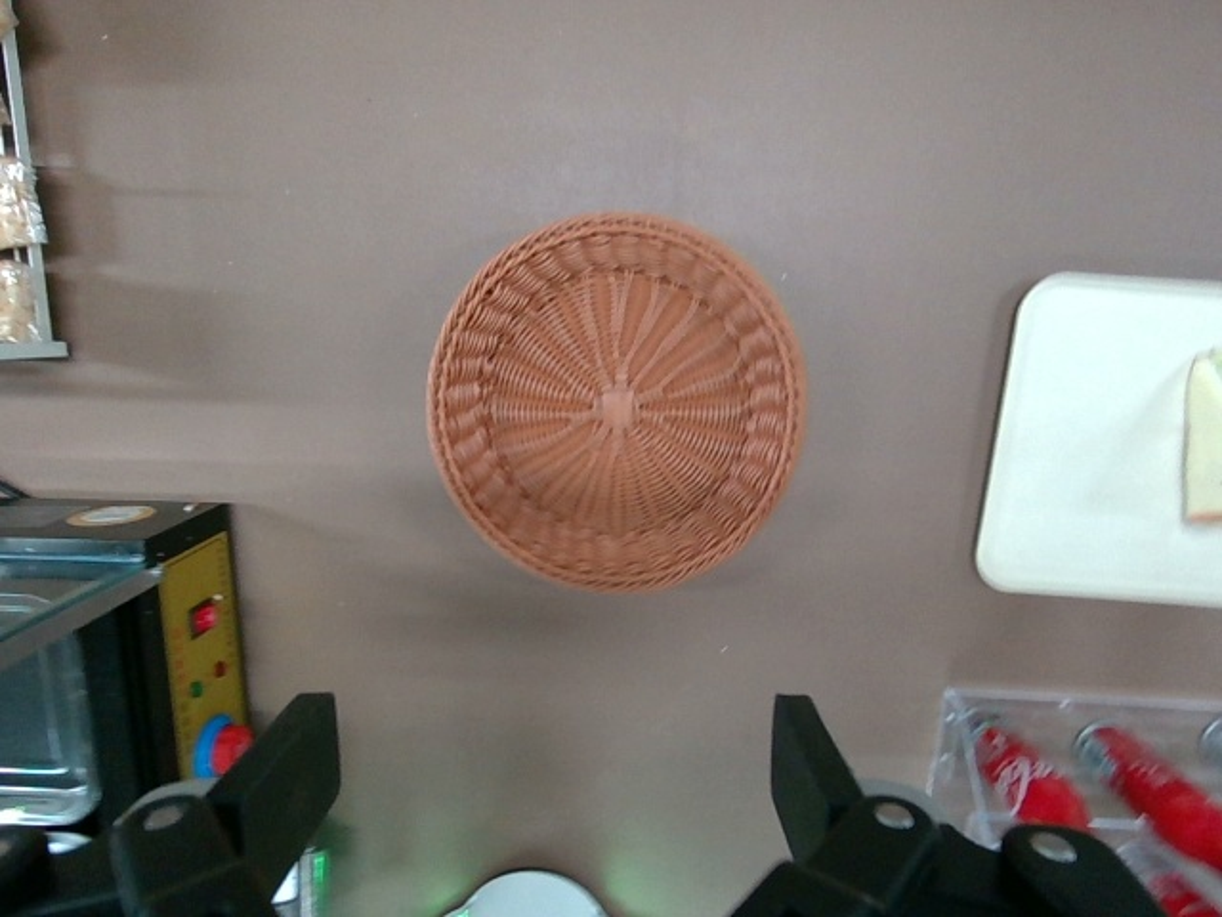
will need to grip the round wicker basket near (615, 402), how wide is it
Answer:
It's about 28.8 cm across.
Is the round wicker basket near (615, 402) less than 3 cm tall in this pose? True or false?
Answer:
false
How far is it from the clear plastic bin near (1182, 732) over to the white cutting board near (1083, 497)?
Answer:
About 24.8 cm apart.
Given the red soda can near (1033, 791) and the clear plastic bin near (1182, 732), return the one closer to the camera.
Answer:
Looks like the red soda can.
